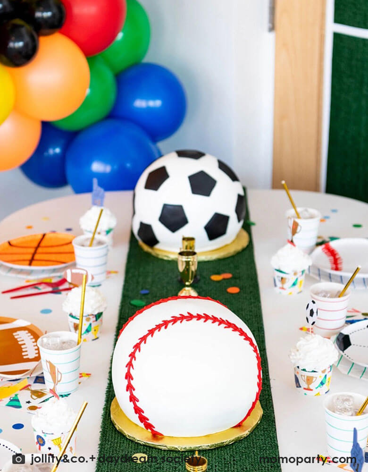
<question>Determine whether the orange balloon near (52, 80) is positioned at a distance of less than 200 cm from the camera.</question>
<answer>no</answer>
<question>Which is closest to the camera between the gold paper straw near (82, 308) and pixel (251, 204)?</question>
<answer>the gold paper straw near (82, 308)</answer>
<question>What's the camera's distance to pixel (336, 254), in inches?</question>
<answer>88.0 in</answer>
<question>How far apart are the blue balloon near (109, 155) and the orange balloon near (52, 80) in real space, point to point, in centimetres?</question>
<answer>42.2 cm</answer>
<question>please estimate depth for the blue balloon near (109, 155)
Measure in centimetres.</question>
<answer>283.6 cm</answer>
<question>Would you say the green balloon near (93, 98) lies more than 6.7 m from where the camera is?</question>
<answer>no</answer>
